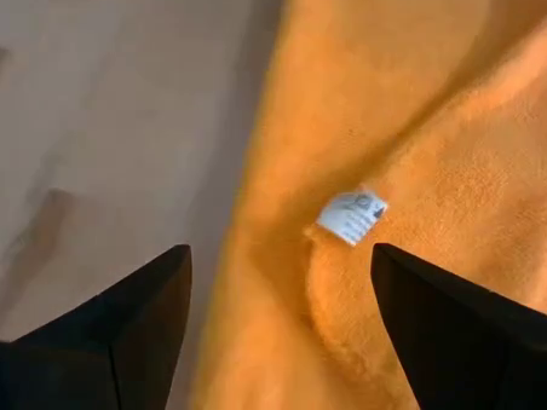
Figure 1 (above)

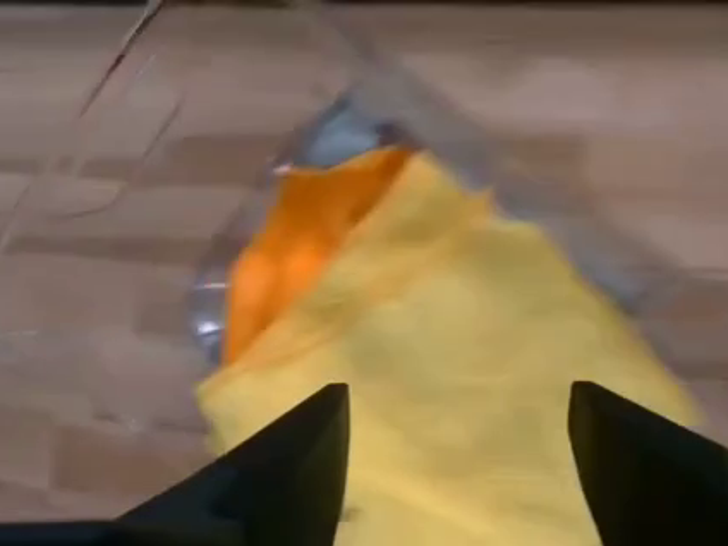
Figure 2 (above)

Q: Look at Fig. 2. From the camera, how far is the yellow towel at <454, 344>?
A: Around 22.8 cm.
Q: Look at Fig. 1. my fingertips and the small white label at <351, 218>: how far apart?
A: Around 4.5 cm.
